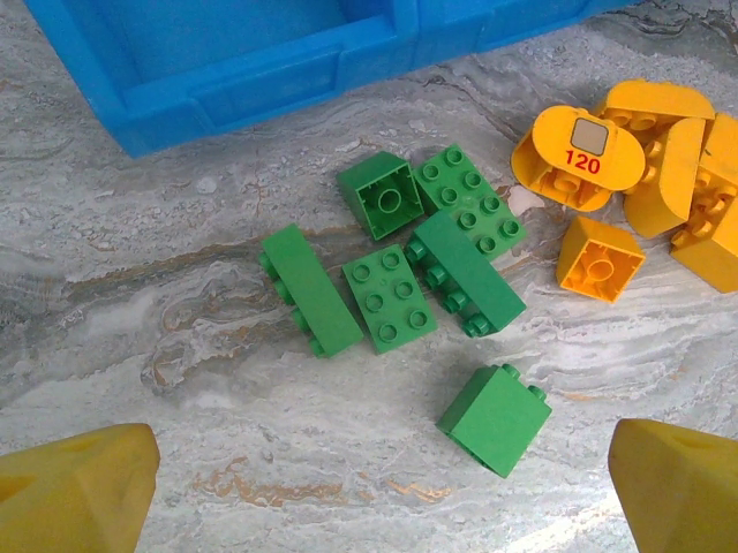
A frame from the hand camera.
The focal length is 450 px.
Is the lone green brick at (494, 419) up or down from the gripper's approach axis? Down
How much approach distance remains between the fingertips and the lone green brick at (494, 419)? About 8.8 centimeters
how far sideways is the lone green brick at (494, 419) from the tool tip Right 5.2 centimeters
